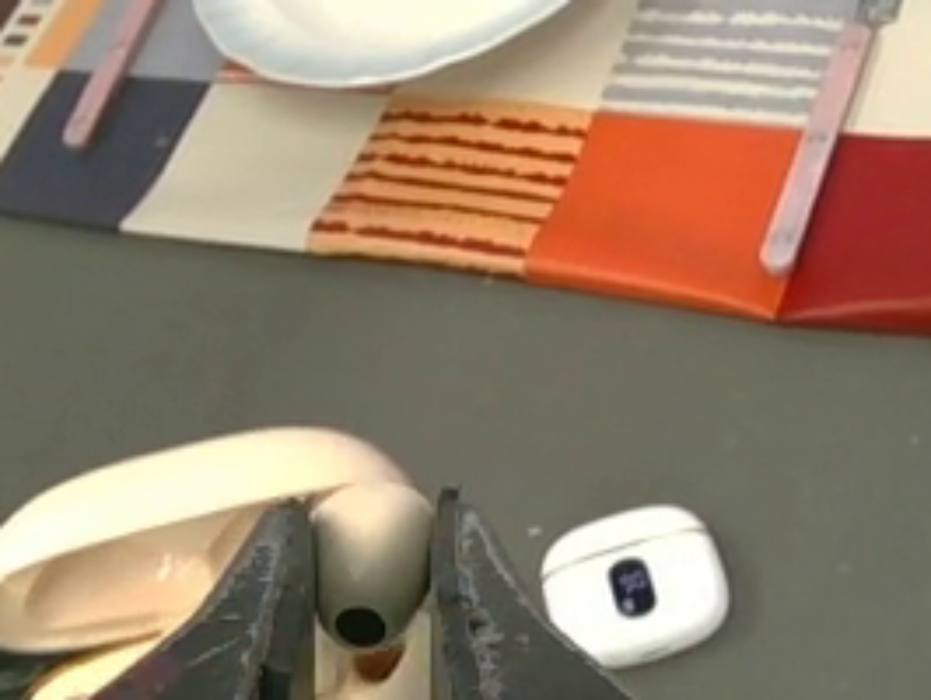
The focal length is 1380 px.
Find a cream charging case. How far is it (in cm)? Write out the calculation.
Position in the image: (631, 579)
Edge pixels: (613, 516), (655, 657)
Apparent size = √((655 - 613)² + (657 - 516)²) = 147 px
Physical size ≈ 4.4 cm
Depth = focal length · physical size / apparent size = 1380 · 4.4 / 147 = 41.3 cm
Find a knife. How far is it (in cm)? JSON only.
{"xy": [880, 1], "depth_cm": 52.6}
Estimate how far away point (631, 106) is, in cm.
53.6
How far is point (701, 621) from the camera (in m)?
0.399
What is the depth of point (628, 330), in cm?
48.1
